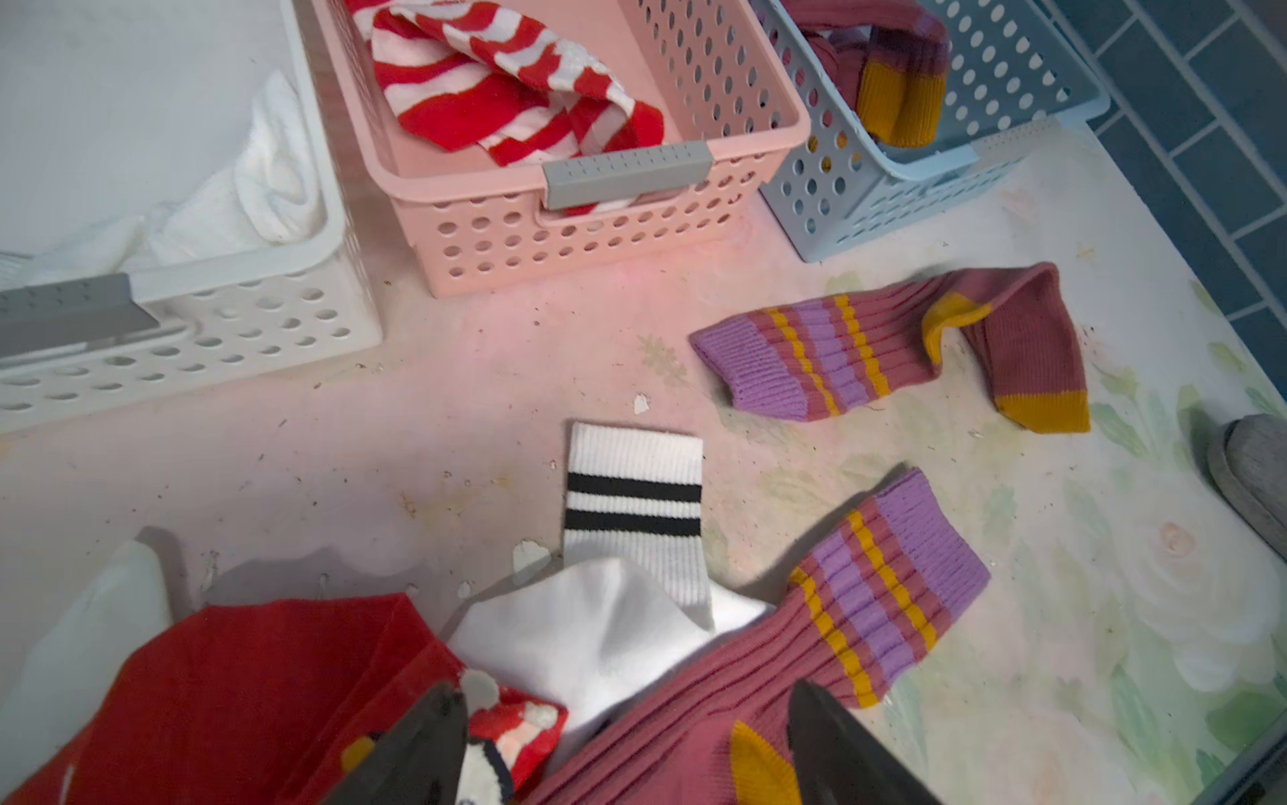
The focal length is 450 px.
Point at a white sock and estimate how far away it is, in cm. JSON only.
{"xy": [632, 515], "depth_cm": 23.3}
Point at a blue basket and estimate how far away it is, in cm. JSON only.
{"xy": [851, 188], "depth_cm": 25.4}
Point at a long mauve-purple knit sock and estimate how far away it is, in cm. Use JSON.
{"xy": [887, 582], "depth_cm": 24.8}
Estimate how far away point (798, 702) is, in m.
0.087
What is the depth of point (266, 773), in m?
0.148
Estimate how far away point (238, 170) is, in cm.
18.3
